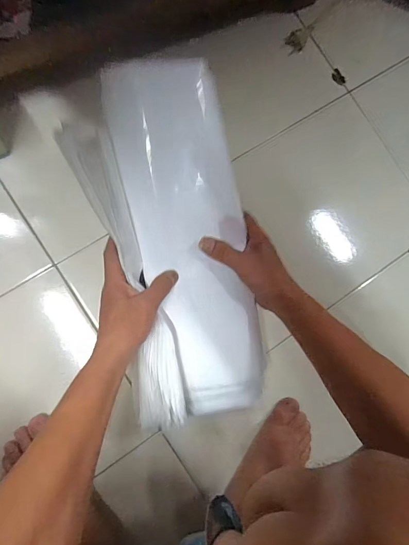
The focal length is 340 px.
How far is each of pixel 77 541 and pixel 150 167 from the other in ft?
1.180

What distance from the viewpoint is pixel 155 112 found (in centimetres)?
37.3

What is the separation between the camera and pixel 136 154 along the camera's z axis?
0.384 metres

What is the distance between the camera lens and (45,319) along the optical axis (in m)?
0.552

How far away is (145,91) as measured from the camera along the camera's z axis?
36.6cm

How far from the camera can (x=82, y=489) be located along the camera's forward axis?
289 millimetres

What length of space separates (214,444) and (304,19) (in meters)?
0.762

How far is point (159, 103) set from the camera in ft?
1.216

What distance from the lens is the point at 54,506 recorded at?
266mm

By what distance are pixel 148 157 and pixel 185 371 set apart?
0.272 metres

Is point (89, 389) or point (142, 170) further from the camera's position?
point (142, 170)

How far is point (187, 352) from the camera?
0.439m

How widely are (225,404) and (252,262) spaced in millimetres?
206

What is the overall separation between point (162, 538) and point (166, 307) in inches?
14.03

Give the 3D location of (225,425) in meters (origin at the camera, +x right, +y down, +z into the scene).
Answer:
(0.033, 0.234, 0.516)

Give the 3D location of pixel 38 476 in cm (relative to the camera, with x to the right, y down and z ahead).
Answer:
(-13.2, 16.2, 26.8)

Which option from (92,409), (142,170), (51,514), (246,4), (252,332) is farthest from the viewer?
(246,4)

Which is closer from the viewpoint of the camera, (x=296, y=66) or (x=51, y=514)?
(x=51, y=514)

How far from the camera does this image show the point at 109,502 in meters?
0.491

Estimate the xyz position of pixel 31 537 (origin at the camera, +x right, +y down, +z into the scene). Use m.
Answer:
(-0.127, 0.194, 0.247)

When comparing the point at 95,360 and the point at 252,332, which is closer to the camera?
the point at 95,360

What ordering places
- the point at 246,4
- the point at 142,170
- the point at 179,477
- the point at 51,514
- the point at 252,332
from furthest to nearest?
the point at 246,4 > the point at 179,477 > the point at 252,332 > the point at 142,170 > the point at 51,514

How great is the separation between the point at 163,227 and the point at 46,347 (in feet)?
1.008
